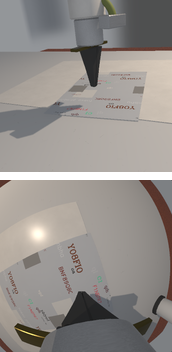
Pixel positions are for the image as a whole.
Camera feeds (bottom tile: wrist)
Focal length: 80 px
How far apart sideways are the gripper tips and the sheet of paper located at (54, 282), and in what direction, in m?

It comes to 0.055 m left.

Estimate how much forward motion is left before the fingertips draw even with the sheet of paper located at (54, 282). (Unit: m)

0.042 m forward.

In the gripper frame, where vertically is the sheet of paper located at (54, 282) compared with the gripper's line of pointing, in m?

Target offset 0.007 m up.

